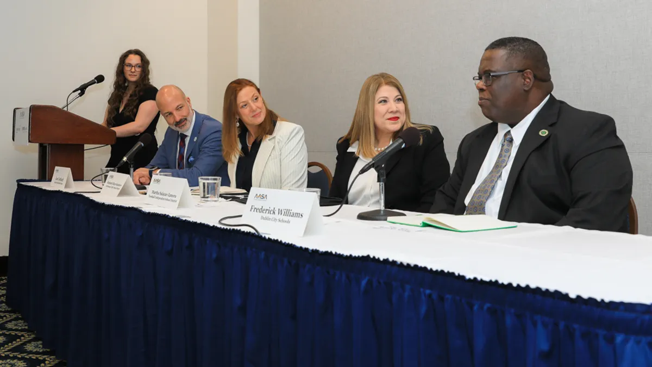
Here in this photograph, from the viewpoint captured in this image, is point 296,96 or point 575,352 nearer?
point 575,352

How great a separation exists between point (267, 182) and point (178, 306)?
1458 millimetres

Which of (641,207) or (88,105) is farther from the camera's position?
(88,105)

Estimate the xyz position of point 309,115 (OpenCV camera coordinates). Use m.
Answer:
(-0.13, -0.54, 4.57)

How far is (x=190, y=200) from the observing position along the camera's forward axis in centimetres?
182

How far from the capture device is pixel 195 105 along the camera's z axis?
5.12 m

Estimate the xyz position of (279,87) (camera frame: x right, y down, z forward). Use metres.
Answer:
(-0.40, -0.83, 4.96)

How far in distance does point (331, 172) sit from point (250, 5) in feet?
6.19

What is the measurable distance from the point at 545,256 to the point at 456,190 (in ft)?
3.82

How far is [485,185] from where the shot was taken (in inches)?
74.7

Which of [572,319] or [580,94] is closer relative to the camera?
[572,319]

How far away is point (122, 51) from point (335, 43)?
1.80 meters

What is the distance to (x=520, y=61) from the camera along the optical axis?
1.91m

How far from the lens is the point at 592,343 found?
0.72m

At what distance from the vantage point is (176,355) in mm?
1485

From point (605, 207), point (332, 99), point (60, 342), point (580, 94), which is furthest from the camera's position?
point (332, 99)

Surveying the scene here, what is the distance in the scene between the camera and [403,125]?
2520mm

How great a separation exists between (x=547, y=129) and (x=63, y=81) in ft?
12.7

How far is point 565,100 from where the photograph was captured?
2873mm

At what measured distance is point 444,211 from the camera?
2.13 m

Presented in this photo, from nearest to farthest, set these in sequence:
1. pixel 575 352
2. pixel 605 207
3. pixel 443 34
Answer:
pixel 575 352, pixel 605 207, pixel 443 34

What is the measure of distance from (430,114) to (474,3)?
2.27 ft

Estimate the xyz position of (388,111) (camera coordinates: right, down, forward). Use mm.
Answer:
(273, -317, 2516)
